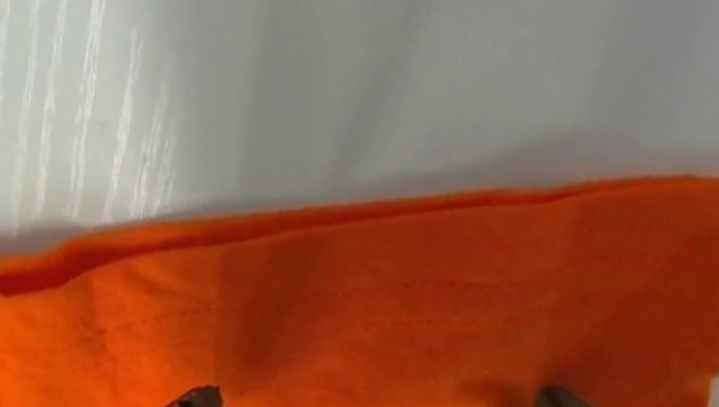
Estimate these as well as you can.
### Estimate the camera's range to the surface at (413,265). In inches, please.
I'd estimate 5.8 in.

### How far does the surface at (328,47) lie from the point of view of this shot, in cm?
The surface at (328,47) sits about 13.5 cm away.

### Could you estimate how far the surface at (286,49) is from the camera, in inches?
It's about 5.3 in away.

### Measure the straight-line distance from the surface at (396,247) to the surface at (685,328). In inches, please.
Best guess: 2.1 in.

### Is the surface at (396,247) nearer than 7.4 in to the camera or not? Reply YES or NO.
YES.

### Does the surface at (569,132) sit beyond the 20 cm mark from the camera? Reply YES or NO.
NO.

